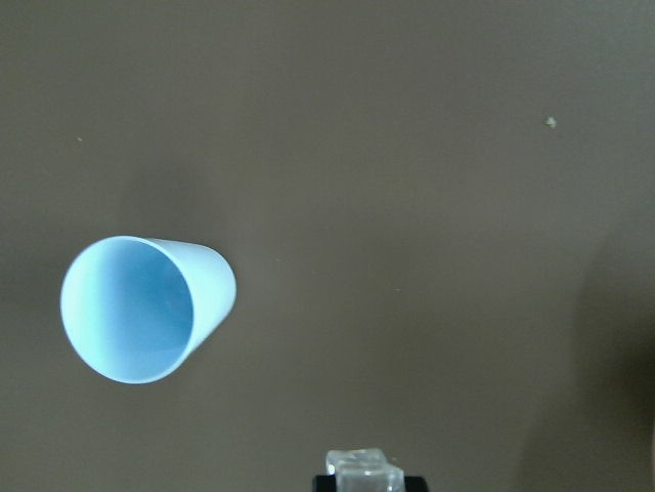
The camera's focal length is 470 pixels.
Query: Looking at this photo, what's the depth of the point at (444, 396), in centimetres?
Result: ~30.0 cm
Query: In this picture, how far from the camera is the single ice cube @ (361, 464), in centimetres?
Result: ~14.4 cm
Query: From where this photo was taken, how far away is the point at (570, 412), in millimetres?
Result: ~286 mm
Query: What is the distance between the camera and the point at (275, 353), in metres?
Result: ~0.318 m
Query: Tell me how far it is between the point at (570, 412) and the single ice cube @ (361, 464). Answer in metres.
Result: ~0.200 m
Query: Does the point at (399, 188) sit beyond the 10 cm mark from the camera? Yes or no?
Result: yes
